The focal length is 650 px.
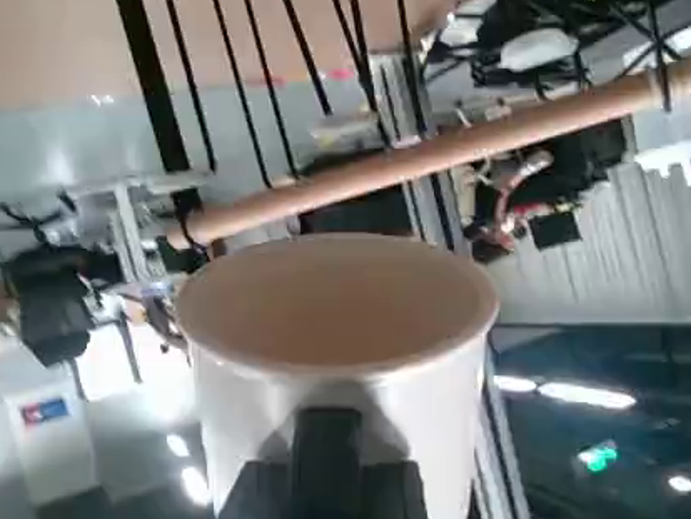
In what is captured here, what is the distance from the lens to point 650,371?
602.3 centimetres

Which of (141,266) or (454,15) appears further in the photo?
(141,266)

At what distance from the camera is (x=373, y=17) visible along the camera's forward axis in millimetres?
582

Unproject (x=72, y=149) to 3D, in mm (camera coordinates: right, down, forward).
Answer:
(-1444, -582, 3505)

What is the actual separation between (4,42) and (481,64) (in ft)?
1.495

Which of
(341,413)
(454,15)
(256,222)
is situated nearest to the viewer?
(341,413)

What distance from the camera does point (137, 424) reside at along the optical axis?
6121 millimetres

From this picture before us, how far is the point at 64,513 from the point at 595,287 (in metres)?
5.451

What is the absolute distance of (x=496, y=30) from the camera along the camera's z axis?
0.642m

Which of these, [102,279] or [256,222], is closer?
[256,222]

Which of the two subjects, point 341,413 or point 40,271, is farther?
point 40,271

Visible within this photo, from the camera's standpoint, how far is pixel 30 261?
4.954m

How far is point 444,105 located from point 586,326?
289.3 cm

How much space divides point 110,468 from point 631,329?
16.910ft

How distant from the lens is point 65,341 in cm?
496.5

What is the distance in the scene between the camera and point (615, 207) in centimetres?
578.4

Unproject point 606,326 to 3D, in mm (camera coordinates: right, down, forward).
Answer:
(2552, 653, 6168)

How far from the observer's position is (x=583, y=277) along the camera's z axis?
6072mm

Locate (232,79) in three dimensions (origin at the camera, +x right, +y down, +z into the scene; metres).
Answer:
(-0.111, -0.179, 0.656)

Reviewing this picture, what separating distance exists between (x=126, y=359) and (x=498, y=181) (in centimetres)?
370.6

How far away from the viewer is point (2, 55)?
480 millimetres

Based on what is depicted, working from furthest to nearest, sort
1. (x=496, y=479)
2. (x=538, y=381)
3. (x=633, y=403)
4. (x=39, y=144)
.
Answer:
1. (x=538, y=381)
2. (x=633, y=403)
3. (x=39, y=144)
4. (x=496, y=479)

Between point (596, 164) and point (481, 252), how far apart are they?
4.314 ft
